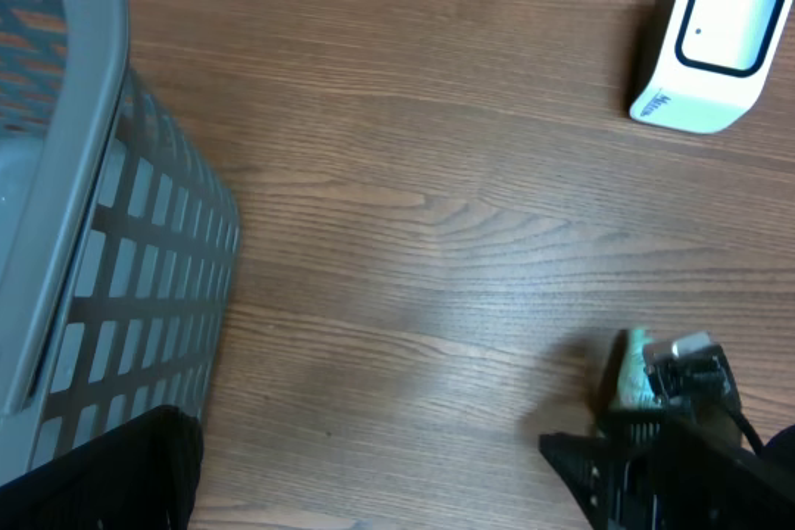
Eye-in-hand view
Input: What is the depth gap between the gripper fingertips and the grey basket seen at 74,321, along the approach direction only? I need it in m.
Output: 0.076m
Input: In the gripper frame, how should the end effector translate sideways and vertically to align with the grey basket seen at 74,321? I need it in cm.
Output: Left by 12.7cm / down by 2.2cm
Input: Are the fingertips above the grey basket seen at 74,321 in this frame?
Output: No
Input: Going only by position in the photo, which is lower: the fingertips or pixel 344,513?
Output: Pixel 344,513
